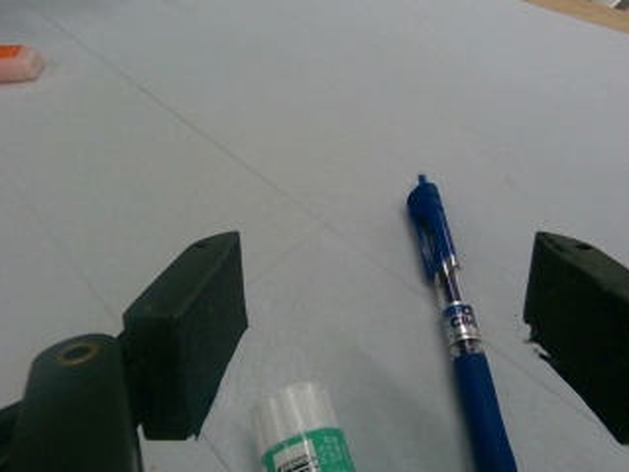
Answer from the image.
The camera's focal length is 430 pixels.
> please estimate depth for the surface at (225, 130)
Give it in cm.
25.1 cm
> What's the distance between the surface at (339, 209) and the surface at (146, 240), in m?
0.089 m
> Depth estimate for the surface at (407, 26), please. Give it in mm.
329 mm
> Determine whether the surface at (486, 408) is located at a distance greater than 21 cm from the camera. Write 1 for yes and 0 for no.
0
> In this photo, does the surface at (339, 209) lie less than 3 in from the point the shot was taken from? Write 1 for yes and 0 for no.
0
